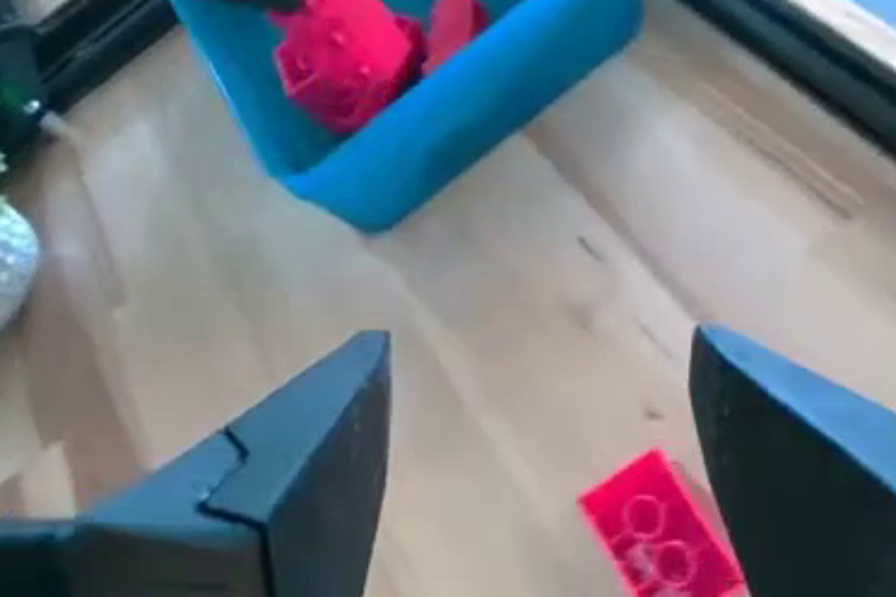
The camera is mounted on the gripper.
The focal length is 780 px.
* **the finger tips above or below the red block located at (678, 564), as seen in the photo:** above
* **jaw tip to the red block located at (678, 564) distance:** 16 centimetres
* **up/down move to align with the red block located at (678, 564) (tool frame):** down 12 centimetres
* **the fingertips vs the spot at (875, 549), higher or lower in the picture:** higher
